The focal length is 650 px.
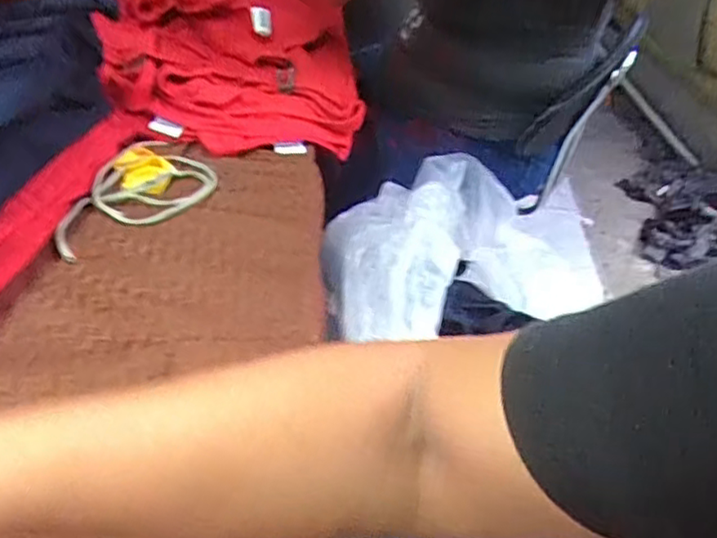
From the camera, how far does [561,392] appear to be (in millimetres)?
226

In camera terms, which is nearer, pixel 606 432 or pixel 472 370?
pixel 606 432

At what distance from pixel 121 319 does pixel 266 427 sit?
0.969 ft

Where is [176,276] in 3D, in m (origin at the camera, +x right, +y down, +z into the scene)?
(-0.159, 0.007, 0.564)

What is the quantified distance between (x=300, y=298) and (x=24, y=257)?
0.248 m

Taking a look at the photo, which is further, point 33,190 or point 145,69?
point 145,69

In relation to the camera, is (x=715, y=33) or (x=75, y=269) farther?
(x=715, y=33)

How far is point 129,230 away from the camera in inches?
23.97

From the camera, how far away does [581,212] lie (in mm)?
1919

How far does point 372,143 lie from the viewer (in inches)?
34.63

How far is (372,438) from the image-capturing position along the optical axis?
275 millimetres

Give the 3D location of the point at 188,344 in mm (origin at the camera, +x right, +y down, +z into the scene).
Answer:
(-125, 55, 475)

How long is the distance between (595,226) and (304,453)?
5.933 ft

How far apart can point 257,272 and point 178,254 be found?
7.8cm

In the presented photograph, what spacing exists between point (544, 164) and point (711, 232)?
3.178 feet

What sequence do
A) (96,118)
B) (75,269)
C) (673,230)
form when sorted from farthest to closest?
(673,230) → (96,118) → (75,269)

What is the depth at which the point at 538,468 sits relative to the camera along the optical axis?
23.3cm

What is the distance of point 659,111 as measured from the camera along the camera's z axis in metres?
2.326

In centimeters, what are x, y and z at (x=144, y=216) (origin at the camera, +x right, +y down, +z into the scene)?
(-21.1, -5.2, 63.6)

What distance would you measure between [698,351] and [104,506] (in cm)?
21.9

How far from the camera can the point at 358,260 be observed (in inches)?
25.00

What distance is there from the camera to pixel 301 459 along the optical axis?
10.50 inches

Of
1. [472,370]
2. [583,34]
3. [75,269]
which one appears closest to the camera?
[472,370]
